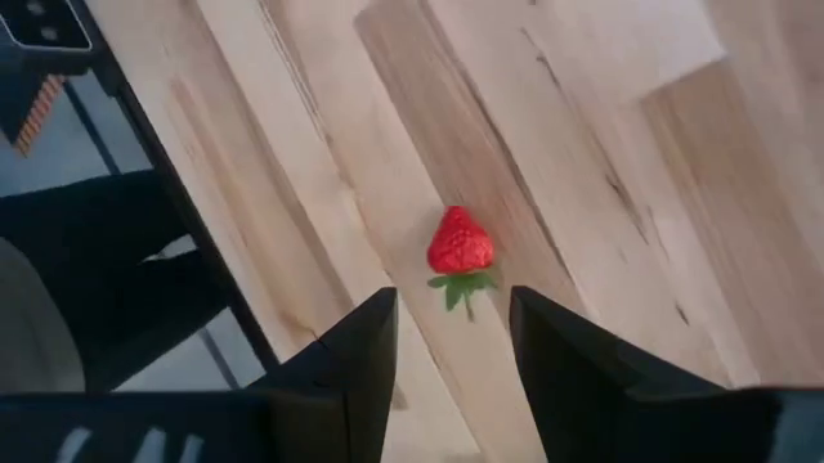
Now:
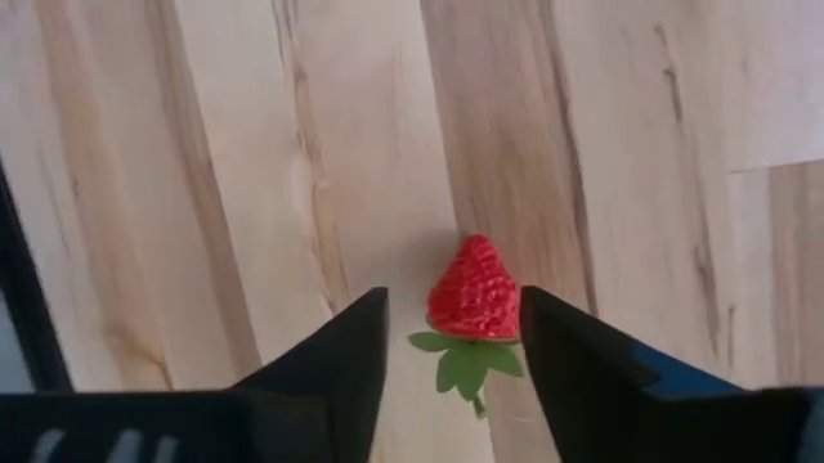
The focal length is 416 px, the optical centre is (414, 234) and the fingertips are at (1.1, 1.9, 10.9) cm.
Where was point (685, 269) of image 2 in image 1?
[604, 191]
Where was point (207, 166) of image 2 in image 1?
[300, 207]
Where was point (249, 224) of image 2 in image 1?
[331, 237]
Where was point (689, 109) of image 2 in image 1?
[562, 78]
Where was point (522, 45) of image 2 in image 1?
[442, 75]
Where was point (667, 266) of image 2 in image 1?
[590, 193]
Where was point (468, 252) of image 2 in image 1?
[448, 218]
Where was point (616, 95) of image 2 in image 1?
[511, 86]
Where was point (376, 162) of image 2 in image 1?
[385, 178]
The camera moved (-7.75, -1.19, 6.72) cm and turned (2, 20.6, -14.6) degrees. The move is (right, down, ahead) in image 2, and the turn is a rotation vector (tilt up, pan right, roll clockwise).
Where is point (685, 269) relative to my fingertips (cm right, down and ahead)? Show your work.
Match in image 1: (604, 191)
Lens distortion: small
With the camera's turn undone = (604, 191) rotated by (-2, -20.6, 14.6) degrees = (446, 236)
Disparity in x = 446 − 685 = -239 px
Pixels from centre = 446 − 414 = 32 px
Depth = (focal length × move right − pixels from centre × move ahead) ÷ disparity = (416 × (-7.75) − 32 × 6.72) ÷ (-239) = (-3224 − 215.04) ÷ (-239) = -3439.04 ÷ (-239) = 14.4 cm
Right of the camera = (x − centre x) × depth ÷ focal length = (685 − 414) × 14.4 ÷ 416 = 9.4 cm
Down from the camera = (y − centre y) × depth ÷ focal length = (269 − 234) × 14.4 ÷ 416 = 1.2 cm
Offset = (right, down, depth) − fingertips = (9.4, 1.2, 14.4) − (1.1, 1.9, 10.9) = (8.3, -0.7, 3.5) cm
If I closed now, would that point be between the fingertips? no
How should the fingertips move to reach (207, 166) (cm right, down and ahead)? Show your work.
Match in image 1: (300, 207)
Lens distortion: small
With the camera's turn undone = (300, 207) rotated by (-2, -20.6, 14.6) degrees = (127, 164)
Disparity in x = 127 − 207 = -80 px
Pixels from centre = 127 − 414 = -287 px
Depth = (focal length × move right − pixels from centre × move ahead) ÷ disparity = (416 × (-7.75) − (-287) × 6.72) ÷ (-80) = (-3224 − (-1928.64)) ÷ (-80) = -1295.36 ÷ (-80) = 16.2 cm
Right of the camera = (x − centre x) × depth ÷ focal length = (207 − 414) × 16.2 ÷ 416 = -8.1 cm
Down from the camera = (y − centre y) × depth ÷ focal length = (166 − 234) × 16.2 ÷ 416 = -2.6 cm
Offset = (right, down, depth) − fingertips = (-8.1, -2.6, 16.2) − (1.1, 1.9, 10.9) = (-9.2, -4.5, 5.3) cm
If I closed now, would that point be between the fingertips? no
